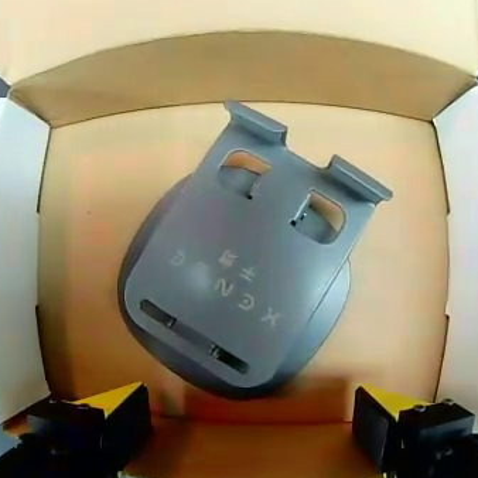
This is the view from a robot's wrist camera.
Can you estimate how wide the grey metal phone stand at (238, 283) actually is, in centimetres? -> 7.9
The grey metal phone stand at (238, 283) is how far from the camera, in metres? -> 0.091
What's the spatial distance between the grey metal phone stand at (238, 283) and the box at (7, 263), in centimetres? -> 10.0
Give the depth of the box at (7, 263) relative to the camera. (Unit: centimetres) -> 9.5
